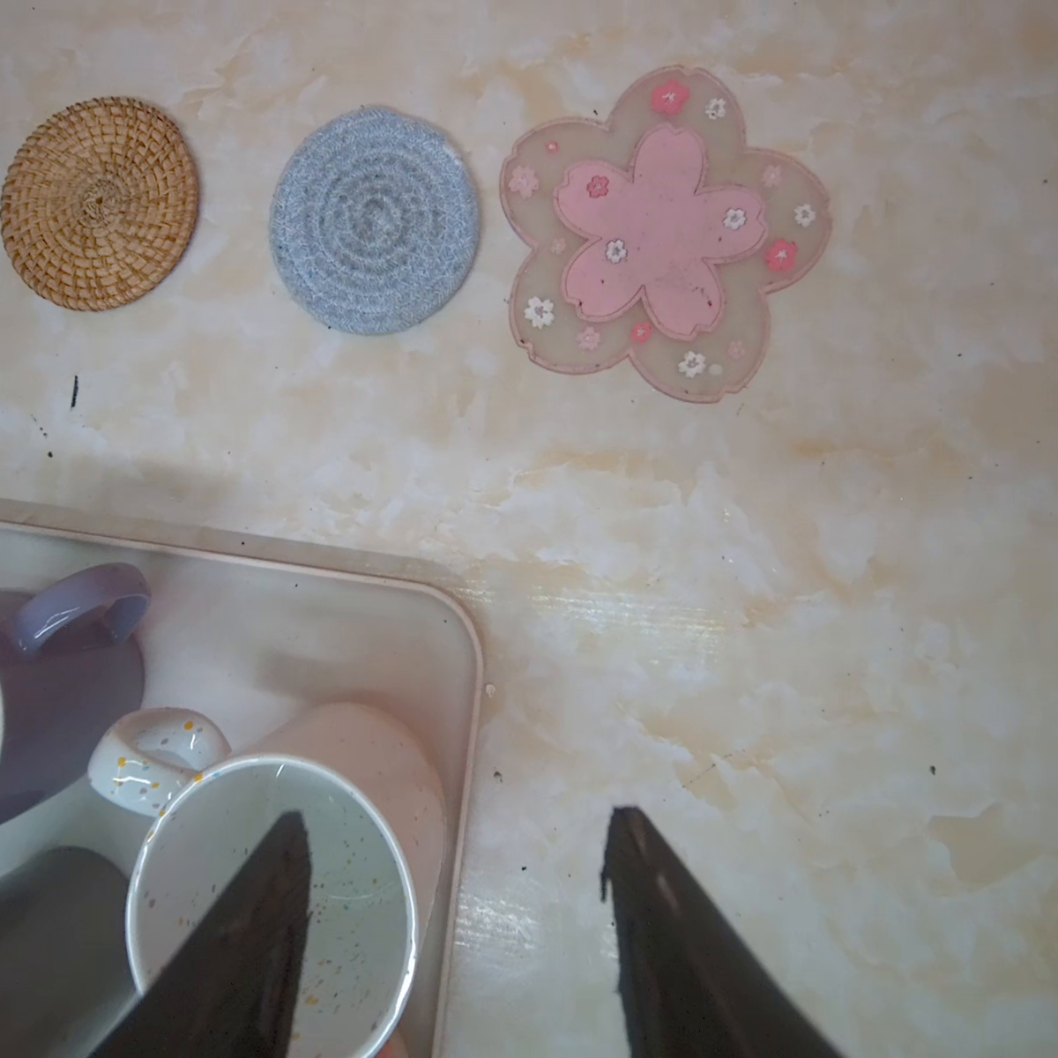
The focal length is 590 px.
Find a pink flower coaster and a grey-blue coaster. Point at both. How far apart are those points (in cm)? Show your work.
Pink flower coaster: pixel (669, 222), depth ≈ 28.3 cm
Grey-blue coaster: pixel (375, 204), depth ≈ 29.5 cm
Gap in the image plane ≈ 14.3 cm
Depth gap = 29.5 − 28.3 = 1.2 cm
Straight-line distance = √(gap in the image plane² + depth gap²) = √(14.3² + 1.2²) = 14.4 cm
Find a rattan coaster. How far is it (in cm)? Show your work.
Location: (99, 189)
Opposite edges: (6, 251), (190, 158)
Size in pixels = √((190 − 6)² + (251 − 158)²) = 206 px
True size ≈ 10.8 cm
Depth = focal length × true size ÷ size in pixels = 590 × 10.8 ÷ 206 = 30.9 cm
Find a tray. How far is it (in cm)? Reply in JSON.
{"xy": [264, 637], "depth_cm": 27.7}
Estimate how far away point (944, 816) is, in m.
0.247
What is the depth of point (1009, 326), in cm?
26.5
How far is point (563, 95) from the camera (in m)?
0.296
